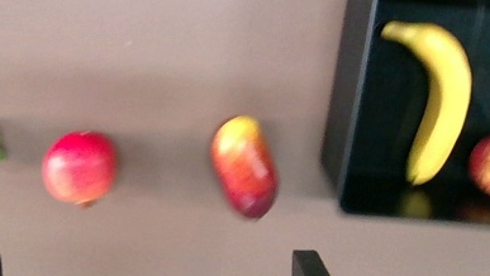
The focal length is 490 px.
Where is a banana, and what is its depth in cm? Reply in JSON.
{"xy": [439, 52], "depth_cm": 52.2}
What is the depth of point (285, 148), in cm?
59.0
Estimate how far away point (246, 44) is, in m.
0.559
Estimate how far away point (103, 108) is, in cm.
57.4
